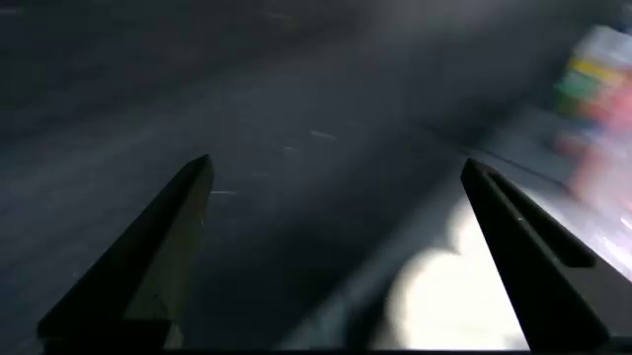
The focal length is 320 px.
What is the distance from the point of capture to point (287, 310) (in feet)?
1.208

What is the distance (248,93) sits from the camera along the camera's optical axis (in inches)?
15.39

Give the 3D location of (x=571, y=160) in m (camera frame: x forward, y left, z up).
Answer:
(0.542, -0.431, 0.034)

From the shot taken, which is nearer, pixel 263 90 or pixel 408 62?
pixel 263 90

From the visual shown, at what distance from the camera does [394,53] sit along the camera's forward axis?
21.27 inches

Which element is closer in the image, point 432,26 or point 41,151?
point 41,151

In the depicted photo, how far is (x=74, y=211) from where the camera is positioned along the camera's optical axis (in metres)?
0.318

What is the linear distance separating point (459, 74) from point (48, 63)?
71.6 centimetres

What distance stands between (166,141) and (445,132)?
0.504m

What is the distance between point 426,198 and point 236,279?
0.299 m

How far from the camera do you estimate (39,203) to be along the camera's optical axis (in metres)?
0.296

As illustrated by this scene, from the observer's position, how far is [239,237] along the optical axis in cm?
44.0

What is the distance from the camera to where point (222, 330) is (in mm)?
352

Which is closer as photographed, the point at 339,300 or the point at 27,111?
the point at 27,111

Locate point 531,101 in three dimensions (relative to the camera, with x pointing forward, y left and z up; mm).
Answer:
(704, -473, 173)

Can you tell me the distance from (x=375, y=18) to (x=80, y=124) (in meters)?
0.403

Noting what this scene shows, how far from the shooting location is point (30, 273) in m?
0.314

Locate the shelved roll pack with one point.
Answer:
(445, 295)
